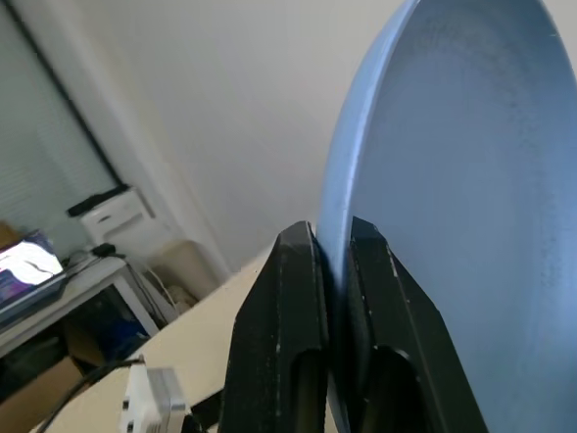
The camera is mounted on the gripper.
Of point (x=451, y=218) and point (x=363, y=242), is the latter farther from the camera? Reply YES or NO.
NO
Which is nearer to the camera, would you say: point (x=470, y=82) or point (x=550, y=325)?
Closer: point (x=470, y=82)
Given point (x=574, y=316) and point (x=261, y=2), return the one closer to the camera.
Point (x=574, y=316) is closer.
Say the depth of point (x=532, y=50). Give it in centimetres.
16.1 cm, roughly.
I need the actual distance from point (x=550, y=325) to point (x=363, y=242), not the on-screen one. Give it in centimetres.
Around 16.4 cm.
